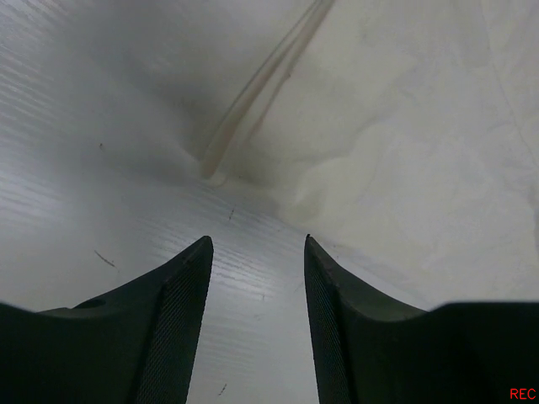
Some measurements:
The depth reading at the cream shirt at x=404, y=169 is 0.227m.
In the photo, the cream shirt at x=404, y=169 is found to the right of the gripper.
